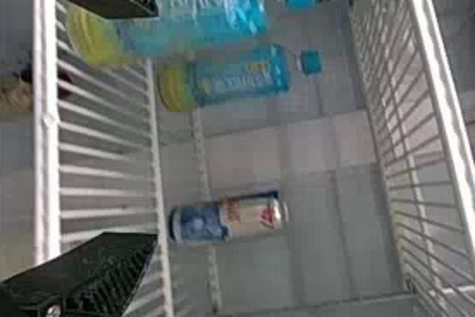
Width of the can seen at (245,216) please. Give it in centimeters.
4.2 cm
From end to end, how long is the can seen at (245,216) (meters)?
0.133 m
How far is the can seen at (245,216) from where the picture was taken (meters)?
0.414 m
